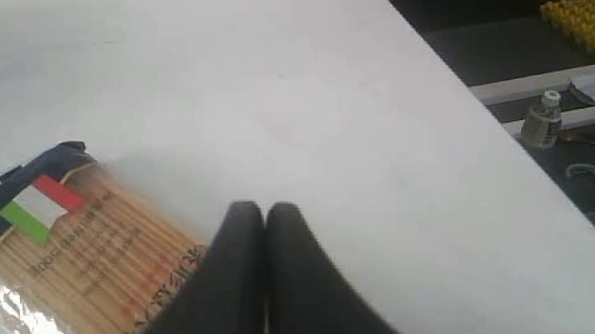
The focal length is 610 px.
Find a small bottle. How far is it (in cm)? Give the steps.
Position in the image: (541, 123)
Edge pixels: (535, 146), (553, 90)
Span in pixels = √((553 - 535)² + (146 - 90)²) = 59 px
Actual span ≈ 9.9 cm
Depth = focal length · actual span / span in pixels = 610 · 9.9 / 59 = 102.4 cm
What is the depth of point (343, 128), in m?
0.409
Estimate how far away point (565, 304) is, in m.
0.309
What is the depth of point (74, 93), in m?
0.439
